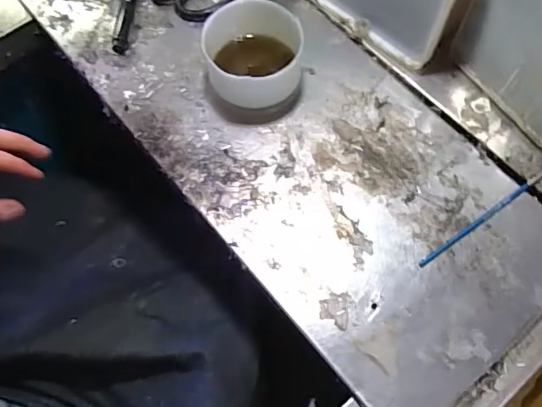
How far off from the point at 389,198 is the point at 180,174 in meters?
0.193

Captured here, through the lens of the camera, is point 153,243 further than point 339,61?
Yes

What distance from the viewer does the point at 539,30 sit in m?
0.429

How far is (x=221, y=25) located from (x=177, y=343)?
312 mm

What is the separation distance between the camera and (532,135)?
478mm

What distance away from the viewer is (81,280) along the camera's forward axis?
57.7 centimetres

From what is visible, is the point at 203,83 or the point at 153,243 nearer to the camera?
the point at 203,83

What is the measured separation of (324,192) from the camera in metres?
0.468

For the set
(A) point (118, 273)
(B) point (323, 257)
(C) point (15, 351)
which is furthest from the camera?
(A) point (118, 273)

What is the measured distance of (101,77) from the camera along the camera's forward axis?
0.524 metres

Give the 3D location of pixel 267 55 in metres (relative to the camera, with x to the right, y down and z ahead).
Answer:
(-0.003, -0.152, 0.526)

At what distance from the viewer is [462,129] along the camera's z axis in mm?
494

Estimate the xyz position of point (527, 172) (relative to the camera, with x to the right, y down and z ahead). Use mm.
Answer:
(237, -29, 473)

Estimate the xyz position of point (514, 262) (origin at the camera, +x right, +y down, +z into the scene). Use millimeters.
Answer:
(208, 50, 437)

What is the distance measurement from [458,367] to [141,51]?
1.392 ft

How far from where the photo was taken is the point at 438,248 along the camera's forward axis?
44.3 cm

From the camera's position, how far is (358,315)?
16.68 inches

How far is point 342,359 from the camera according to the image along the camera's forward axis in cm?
41.1

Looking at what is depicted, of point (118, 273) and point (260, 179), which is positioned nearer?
point (260, 179)

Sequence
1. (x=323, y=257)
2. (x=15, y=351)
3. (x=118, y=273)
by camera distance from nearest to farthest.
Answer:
(x=323, y=257), (x=15, y=351), (x=118, y=273)

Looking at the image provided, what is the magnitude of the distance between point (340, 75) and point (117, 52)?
0.758 ft

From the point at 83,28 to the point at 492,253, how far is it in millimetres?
473

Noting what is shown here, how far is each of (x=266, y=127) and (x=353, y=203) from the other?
0.112 meters
